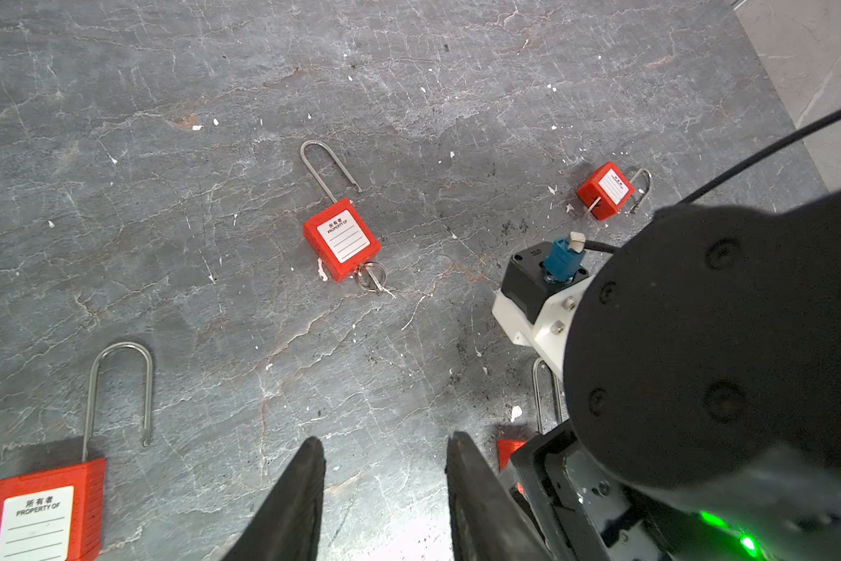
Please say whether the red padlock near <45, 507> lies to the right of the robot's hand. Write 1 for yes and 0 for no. 0
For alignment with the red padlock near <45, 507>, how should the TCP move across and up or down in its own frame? left 16.4 cm and down 8.5 cm
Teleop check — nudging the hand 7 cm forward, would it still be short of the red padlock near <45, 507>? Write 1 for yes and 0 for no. 0
